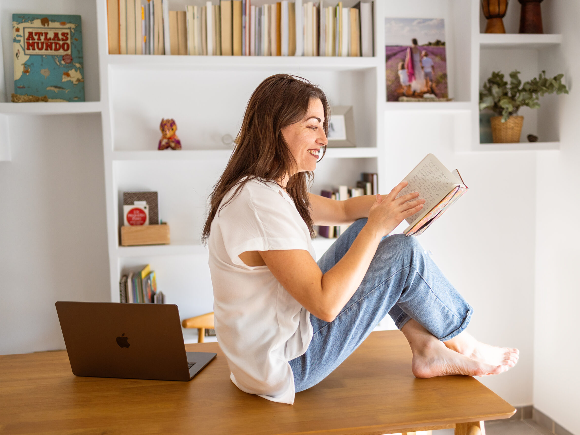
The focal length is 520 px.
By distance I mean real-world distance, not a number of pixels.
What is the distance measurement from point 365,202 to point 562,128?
137 cm

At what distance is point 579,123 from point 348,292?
175 cm

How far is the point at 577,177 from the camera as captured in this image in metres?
2.41

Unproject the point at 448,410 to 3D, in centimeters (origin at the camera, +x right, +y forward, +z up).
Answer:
(41, 132, -50)

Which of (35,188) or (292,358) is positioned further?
(35,188)

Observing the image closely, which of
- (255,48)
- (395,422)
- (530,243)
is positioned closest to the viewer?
(395,422)

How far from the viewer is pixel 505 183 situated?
2.74m

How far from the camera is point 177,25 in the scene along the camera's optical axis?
2.32 meters

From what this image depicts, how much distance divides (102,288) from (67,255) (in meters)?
0.23

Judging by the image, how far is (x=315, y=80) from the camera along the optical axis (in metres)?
2.58

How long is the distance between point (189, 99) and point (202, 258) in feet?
2.56

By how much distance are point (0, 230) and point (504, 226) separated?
2.54 metres

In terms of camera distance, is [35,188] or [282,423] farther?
[35,188]

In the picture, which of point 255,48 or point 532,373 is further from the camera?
point 532,373

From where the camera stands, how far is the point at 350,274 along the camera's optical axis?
1.30 m

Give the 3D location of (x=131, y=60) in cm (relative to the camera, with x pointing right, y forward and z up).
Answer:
(-68, 225, 68)

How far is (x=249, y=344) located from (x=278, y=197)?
40 cm

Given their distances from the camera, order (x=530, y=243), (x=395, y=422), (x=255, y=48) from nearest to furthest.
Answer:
(x=395, y=422)
(x=255, y=48)
(x=530, y=243)

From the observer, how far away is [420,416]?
4.24 feet

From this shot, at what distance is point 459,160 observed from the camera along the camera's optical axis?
8.85 feet

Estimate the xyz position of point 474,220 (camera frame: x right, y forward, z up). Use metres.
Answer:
(0.99, 2.74, -0.02)

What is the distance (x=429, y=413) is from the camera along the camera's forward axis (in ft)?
4.29

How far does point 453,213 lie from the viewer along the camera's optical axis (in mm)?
2727
